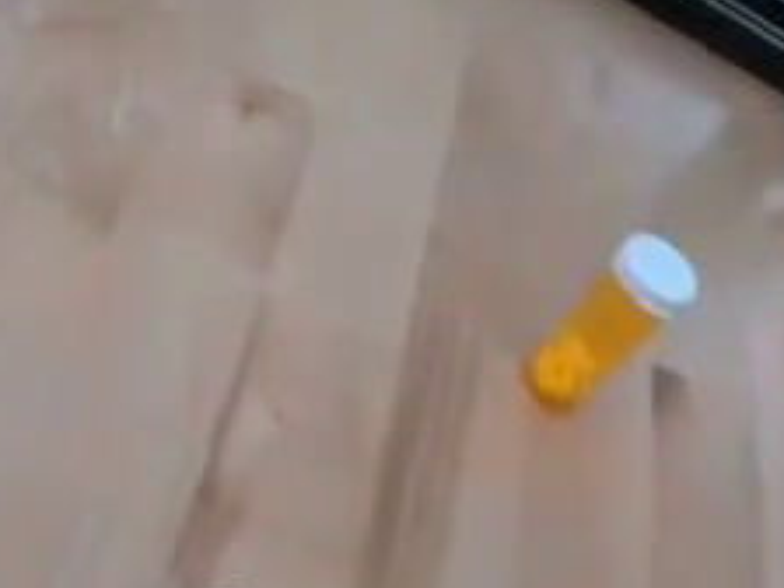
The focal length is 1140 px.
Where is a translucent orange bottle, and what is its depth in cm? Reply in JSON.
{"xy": [642, 288], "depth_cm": 33.0}
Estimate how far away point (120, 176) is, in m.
0.338
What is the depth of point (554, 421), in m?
0.370
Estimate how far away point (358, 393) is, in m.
0.336
